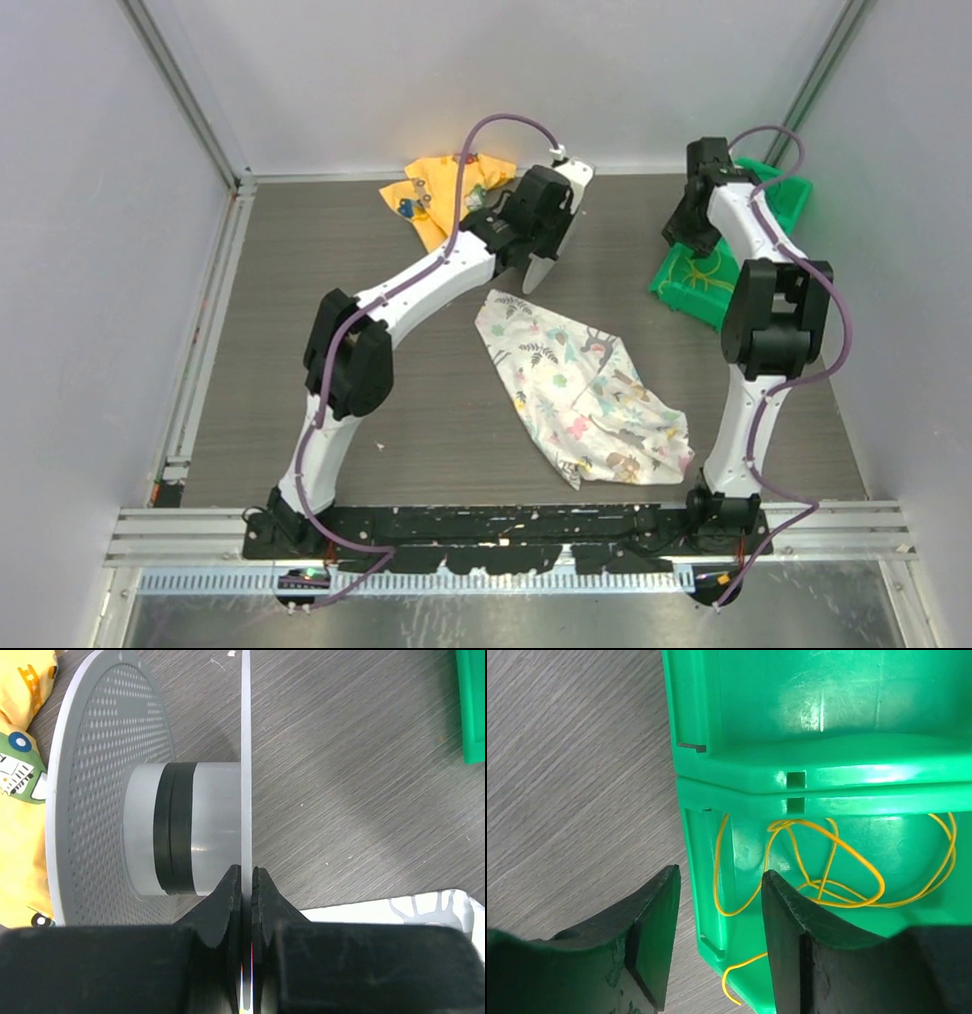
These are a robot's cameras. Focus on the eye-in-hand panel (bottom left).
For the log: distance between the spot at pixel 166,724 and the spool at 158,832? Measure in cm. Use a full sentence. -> The direct distance between the spot at pixel 166,724 and the spool at 158,832 works out to 9.9 centimetres.
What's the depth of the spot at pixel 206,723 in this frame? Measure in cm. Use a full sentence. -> The depth of the spot at pixel 206,723 is 31.5 centimetres.
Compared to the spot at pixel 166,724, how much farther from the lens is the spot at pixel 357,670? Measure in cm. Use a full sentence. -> Depth-wise, the spot at pixel 357,670 exceeds the spot at pixel 166,724 by 6.7 centimetres.
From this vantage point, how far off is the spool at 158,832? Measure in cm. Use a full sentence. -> The camera depth at the spool at 158,832 is 17.4 centimetres.
